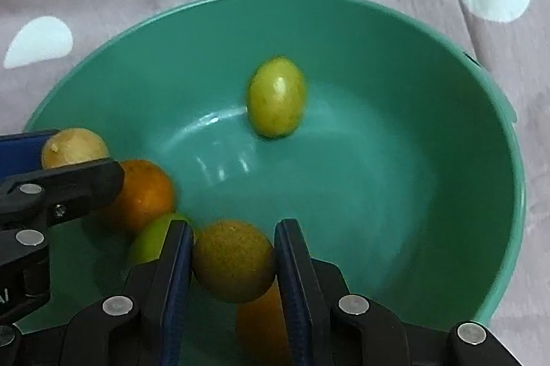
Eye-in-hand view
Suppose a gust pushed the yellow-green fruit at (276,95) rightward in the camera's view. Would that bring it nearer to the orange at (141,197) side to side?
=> no
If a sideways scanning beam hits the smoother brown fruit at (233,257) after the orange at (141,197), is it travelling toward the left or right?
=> right
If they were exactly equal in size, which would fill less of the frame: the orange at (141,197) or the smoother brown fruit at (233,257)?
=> the orange
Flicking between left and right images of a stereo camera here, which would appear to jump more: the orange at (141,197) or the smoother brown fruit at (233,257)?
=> the smoother brown fruit
